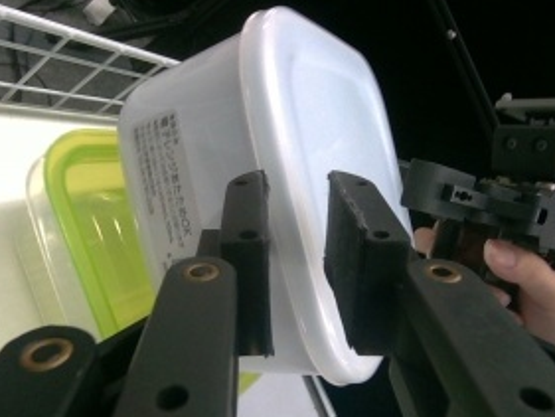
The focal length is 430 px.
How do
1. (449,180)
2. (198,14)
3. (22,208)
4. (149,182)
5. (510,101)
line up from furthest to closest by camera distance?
(198,14)
(510,101)
(449,180)
(22,208)
(149,182)

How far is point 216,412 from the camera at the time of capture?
0.156 ft

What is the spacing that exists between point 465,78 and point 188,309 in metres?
1.13

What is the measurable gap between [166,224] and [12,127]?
95 millimetres

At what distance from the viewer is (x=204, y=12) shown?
127.4cm

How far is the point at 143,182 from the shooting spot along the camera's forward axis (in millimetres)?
145

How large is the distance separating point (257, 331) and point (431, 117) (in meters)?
1.10

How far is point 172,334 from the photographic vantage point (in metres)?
0.06

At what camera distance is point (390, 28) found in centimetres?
109.9

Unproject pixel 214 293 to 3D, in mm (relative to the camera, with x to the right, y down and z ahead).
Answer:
(-10, 14, 68)

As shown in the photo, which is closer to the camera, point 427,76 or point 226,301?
point 226,301

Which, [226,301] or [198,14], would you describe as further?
[198,14]

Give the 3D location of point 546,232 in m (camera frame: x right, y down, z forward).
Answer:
(0.140, 0.012, 0.224)

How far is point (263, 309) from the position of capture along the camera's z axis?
0.08 metres

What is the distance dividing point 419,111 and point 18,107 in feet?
3.42

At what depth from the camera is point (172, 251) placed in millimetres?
147

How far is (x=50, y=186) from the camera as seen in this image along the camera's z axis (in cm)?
13.2
